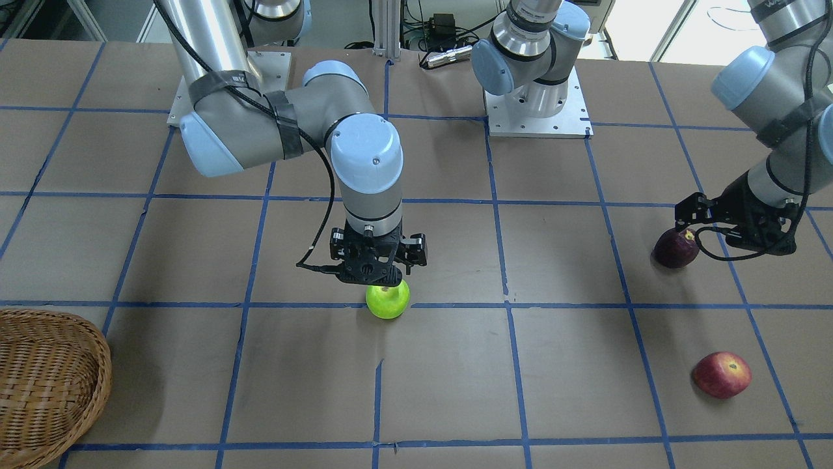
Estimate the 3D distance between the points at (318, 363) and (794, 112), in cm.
76.9
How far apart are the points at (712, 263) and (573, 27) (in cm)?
55.9
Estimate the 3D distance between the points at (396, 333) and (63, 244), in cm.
67.6
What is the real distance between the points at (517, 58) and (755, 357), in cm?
71.1
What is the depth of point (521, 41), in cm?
84.6
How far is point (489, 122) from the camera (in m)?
1.084
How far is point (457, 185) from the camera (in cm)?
99.9
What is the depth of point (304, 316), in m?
0.836
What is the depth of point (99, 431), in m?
0.722
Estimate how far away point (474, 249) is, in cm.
92.2
